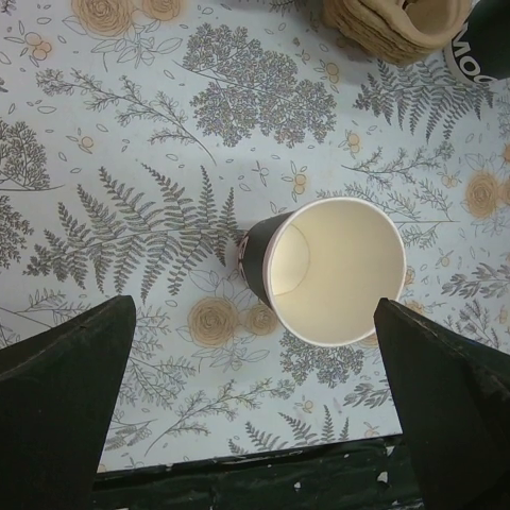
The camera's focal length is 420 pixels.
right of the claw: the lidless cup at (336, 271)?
yes

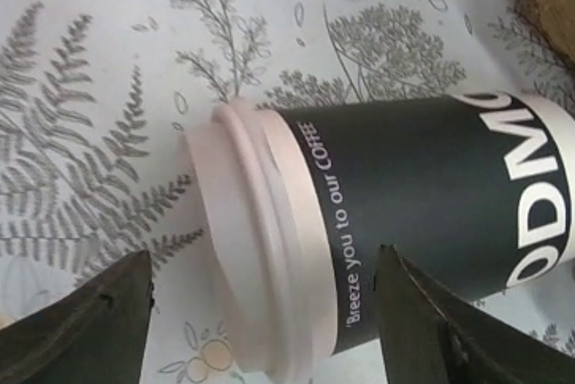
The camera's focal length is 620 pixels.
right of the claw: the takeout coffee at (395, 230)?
yes

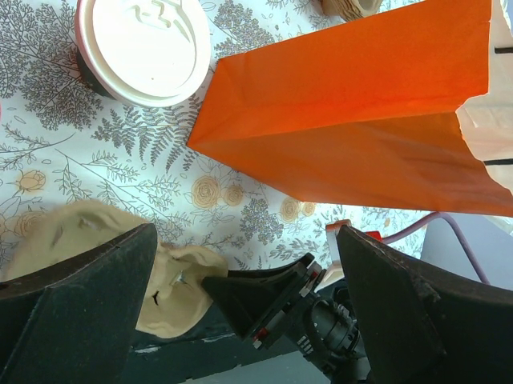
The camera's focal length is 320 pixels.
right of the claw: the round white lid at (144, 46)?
no

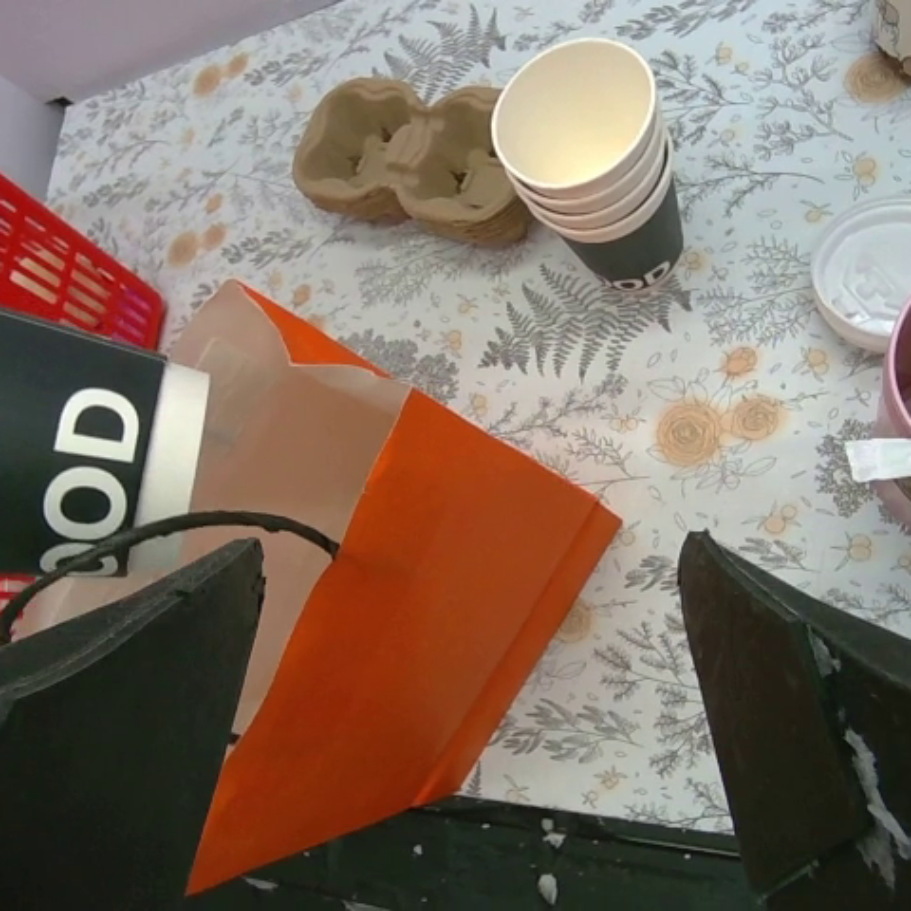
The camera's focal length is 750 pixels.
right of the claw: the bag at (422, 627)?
no

